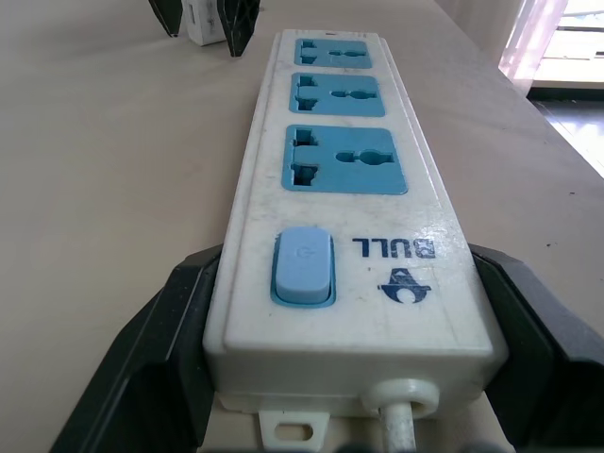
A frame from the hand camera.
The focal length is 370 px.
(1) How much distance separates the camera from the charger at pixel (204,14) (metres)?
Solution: about 0.228 metres
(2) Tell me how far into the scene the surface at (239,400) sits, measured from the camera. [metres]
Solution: about 0.079 metres
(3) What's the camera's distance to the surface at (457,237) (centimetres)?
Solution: about 8.5 centimetres
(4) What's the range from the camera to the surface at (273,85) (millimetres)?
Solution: about 144 millimetres
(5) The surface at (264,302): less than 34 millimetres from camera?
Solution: no
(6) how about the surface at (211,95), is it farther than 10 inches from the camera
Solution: no
